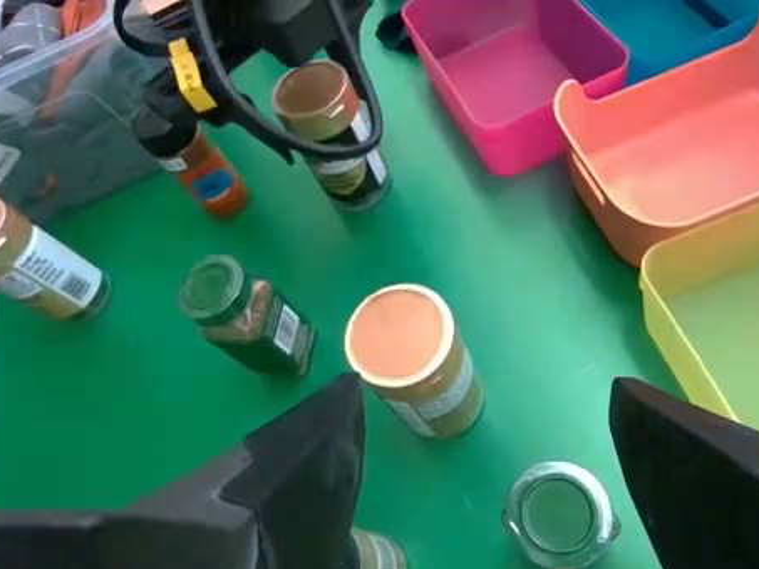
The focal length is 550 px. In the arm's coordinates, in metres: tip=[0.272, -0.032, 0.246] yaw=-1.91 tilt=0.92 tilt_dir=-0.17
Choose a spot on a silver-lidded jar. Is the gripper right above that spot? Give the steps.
Silver-lidded jar: pixel (558, 517)
Spot straight below the gripper: (540, 521)
Gap right in the image ≈ 0.008 m
Gap up in the image ≈ 0.002 m
Image right, in the arm's axes = (cos(yaw), sin(yaw)) = (cos(-1.91), sin(-1.91)) = (-0.333, -0.943)
Image up, in the arm's axes = (-sin(yaw), cos(yaw)) = (0.943, -0.333)
Move = gap right × image right + gap up × image up = 0.008 × (-0.333, -0.943) + 0.002 × (0.943, -0.333) = (-0.001, -0.008) m
Target = tip + move = (0.272, -0.032) + (-0.001, -0.008) = (0.271, -0.040) m
Distance to move = √((-0.001)² + (-0.008)²) = 0.008 m
Lined up (within 0.02 m)? 0.008 < 0.02, so yes
